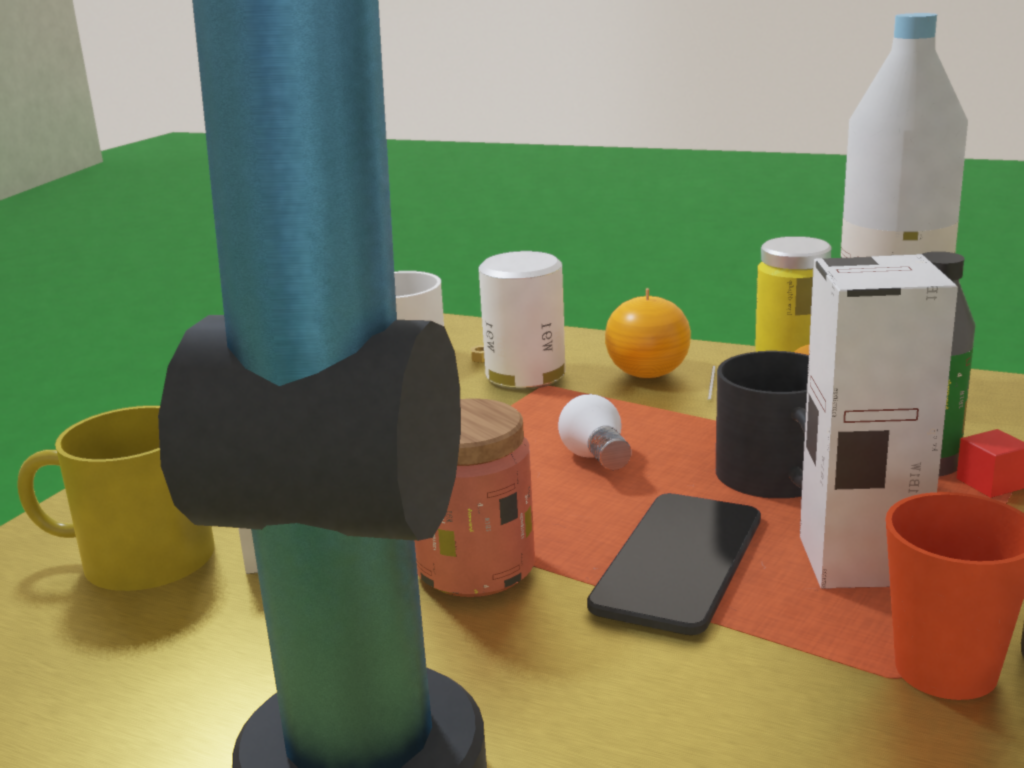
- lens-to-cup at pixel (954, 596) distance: 56.6 cm.
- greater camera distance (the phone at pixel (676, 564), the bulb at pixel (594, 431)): The bulb.
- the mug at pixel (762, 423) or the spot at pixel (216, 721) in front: The spot at pixel (216, 721).
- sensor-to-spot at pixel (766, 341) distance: 100.3 cm.
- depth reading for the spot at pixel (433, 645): 66.7 cm.
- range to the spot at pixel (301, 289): 43.3 cm.
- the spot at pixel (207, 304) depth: 352.4 cm.
